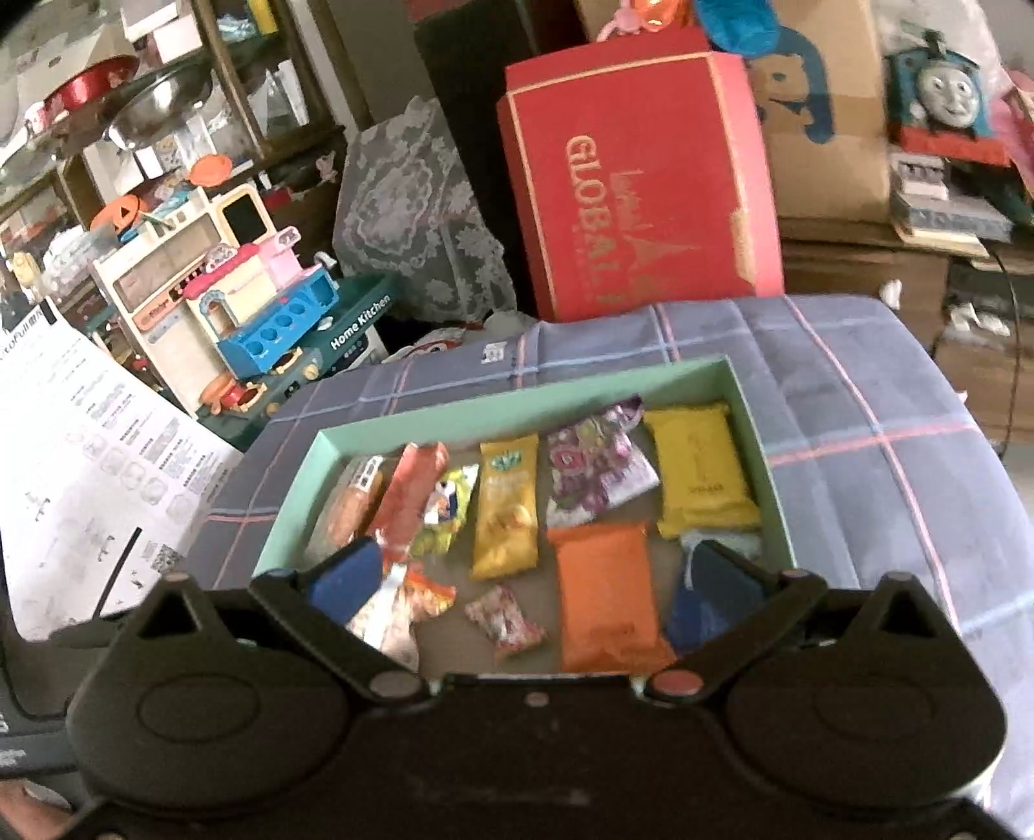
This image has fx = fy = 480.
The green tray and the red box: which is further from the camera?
The red box.

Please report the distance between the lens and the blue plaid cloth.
0.337 metres.

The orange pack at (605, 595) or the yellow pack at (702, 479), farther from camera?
The yellow pack.

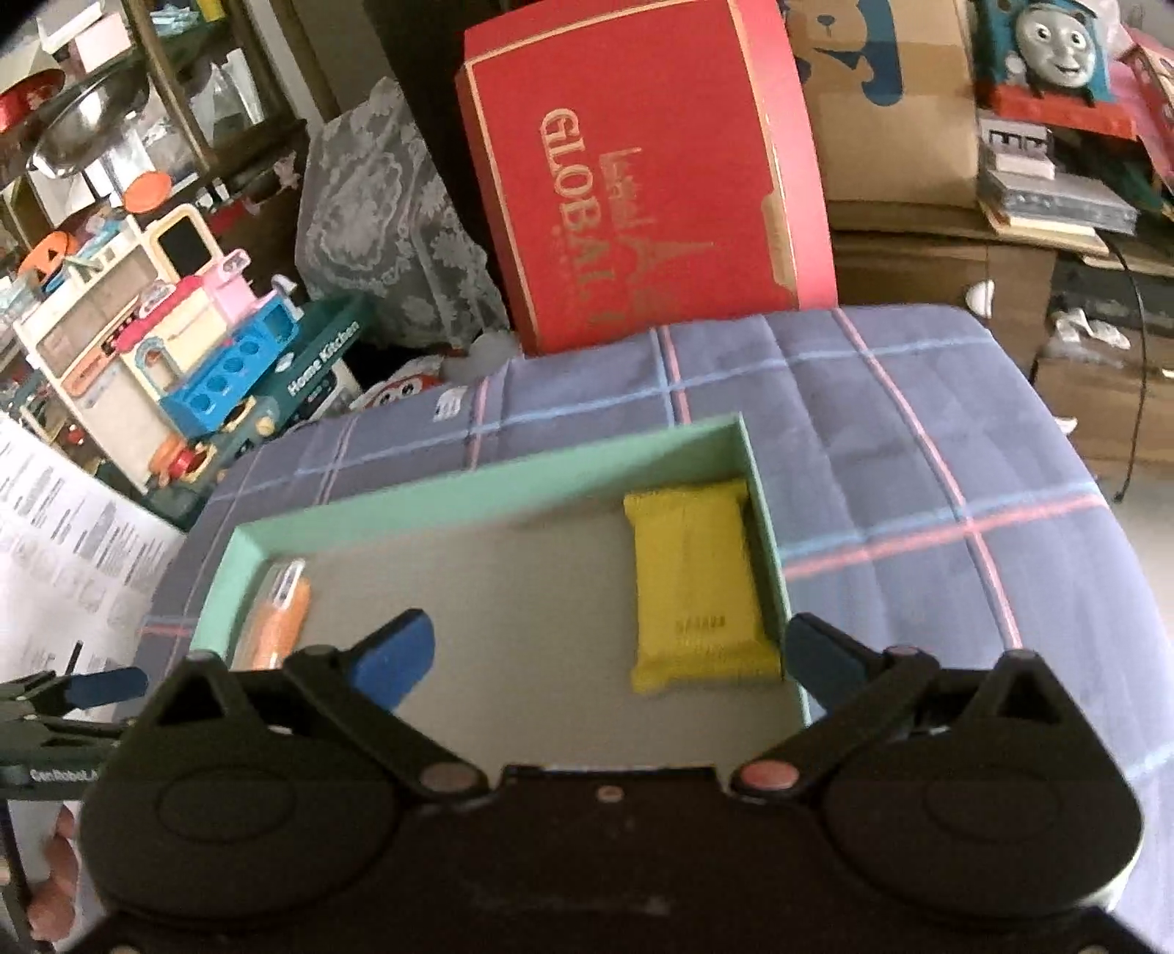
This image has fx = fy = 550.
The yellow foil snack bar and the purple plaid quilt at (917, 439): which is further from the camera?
The purple plaid quilt.

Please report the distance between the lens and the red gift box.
0.445 metres.

